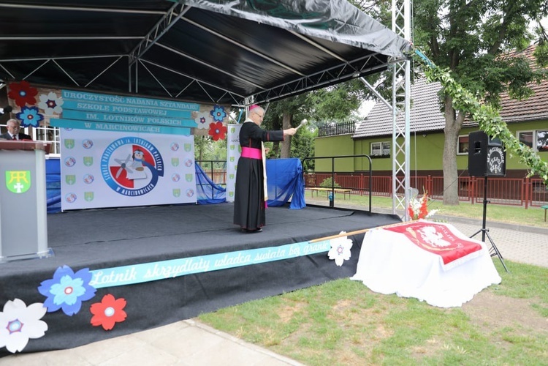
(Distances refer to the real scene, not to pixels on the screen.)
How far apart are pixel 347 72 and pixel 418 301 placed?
154 inches

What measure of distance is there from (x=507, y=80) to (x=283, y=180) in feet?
26.4

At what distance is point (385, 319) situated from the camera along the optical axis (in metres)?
3.12

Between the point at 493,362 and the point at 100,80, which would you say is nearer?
the point at 493,362

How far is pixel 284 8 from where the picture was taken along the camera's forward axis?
3461mm

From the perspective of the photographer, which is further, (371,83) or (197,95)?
(371,83)

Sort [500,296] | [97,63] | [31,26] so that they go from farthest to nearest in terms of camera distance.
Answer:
[97,63]
[31,26]
[500,296]

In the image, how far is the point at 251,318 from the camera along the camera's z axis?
3105 mm

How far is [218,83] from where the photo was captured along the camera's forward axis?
24.9 ft

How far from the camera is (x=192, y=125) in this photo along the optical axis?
7.73 m

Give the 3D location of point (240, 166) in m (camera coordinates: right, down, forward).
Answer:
(-0.39, -0.19, 4.04)

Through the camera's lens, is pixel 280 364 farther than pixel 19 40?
No

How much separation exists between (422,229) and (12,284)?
13.5 feet

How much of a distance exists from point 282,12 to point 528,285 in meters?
4.05

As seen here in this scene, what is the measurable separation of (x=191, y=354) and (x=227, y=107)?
659 cm

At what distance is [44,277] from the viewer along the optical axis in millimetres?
2553

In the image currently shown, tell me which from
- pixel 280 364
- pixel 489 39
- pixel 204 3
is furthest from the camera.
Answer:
pixel 489 39

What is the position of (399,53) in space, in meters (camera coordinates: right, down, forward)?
(1.68, -1.74, 4.78)

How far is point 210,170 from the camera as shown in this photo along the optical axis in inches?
365

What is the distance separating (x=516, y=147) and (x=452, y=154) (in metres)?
7.66

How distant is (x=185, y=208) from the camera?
6895 mm

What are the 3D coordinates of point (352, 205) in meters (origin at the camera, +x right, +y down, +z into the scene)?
(2.60, 0.74, 11.80)

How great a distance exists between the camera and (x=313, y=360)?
95.2 inches
